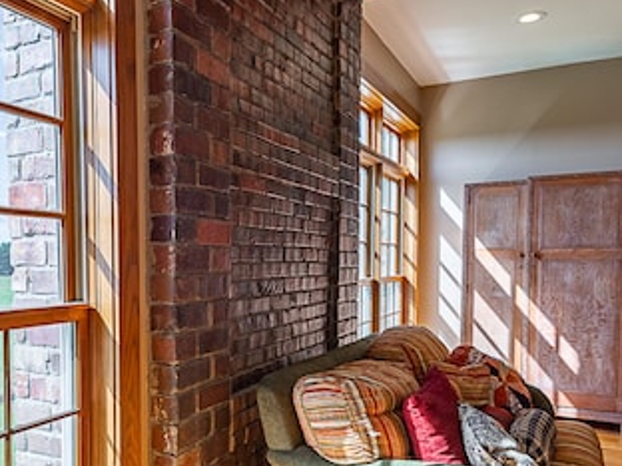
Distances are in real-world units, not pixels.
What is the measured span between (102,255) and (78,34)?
2.15 feet

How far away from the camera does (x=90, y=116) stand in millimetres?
1704

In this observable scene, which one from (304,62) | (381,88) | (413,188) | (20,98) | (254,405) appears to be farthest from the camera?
(413,188)

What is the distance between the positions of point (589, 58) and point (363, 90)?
6.63ft

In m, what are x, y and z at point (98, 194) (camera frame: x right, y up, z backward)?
(-0.63, 0.12, -1.69)

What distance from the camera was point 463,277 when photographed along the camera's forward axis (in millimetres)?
4830

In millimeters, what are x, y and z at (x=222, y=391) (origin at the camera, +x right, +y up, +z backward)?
(-320, -567, -2026)

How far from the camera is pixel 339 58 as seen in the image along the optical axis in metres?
3.20

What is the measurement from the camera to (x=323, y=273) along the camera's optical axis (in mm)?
3079

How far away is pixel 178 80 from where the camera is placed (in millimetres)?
1843

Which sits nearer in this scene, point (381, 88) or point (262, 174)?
point (262, 174)

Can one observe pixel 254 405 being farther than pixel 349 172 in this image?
No

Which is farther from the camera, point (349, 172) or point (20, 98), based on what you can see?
point (349, 172)

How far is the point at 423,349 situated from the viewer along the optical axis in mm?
2945

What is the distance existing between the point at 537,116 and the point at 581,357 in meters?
1.99

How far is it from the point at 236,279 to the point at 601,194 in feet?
10.7

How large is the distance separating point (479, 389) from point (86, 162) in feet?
6.43

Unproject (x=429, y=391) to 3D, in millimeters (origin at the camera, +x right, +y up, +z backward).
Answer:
(404, -560, -2091)

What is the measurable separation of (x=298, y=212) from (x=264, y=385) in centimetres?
96

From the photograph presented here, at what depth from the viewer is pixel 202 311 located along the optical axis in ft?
6.28

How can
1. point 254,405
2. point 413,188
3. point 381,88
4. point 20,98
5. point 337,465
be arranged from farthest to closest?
point 413,188 > point 381,88 > point 254,405 > point 337,465 > point 20,98

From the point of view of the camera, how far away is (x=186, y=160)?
73.3 inches

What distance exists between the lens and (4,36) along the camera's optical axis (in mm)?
1534
